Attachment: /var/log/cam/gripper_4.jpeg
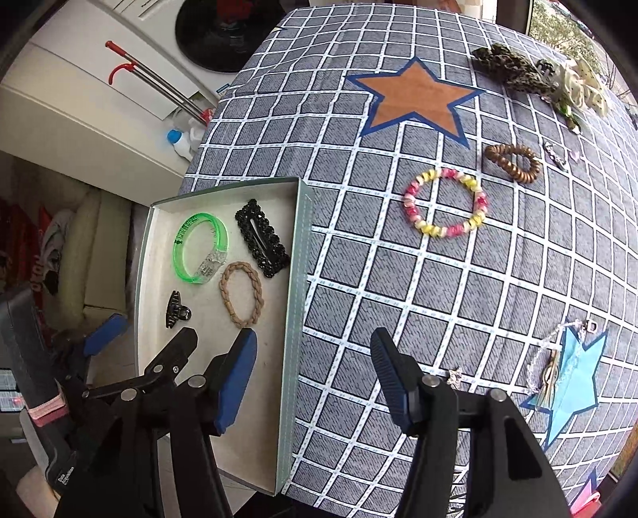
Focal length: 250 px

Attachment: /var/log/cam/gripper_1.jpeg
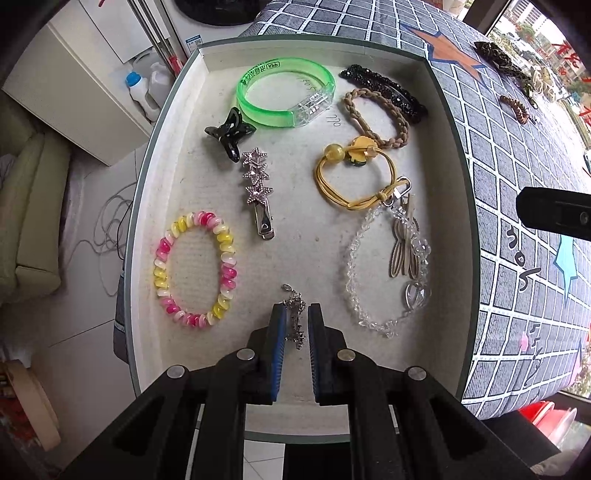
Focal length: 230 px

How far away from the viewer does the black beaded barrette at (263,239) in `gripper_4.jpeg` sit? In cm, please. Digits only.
21.9
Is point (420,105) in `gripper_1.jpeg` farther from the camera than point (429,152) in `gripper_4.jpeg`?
no
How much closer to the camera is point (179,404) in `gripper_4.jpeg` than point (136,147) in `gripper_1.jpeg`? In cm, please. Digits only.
69.4
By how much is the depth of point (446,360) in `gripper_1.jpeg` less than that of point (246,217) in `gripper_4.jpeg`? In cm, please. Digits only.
11.4
